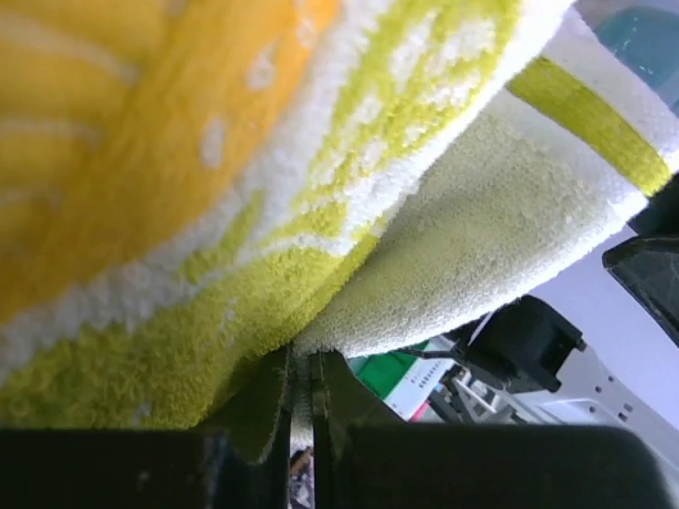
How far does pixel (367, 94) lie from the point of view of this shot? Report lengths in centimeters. 9.1 centimeters
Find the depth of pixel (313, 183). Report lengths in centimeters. 9.6 centimeters
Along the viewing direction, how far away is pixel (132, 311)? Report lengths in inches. 3.2 inches
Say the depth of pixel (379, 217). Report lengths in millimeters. 119 millimeters
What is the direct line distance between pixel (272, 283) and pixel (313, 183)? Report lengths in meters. 0.024 meters
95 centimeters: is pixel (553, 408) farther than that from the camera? no
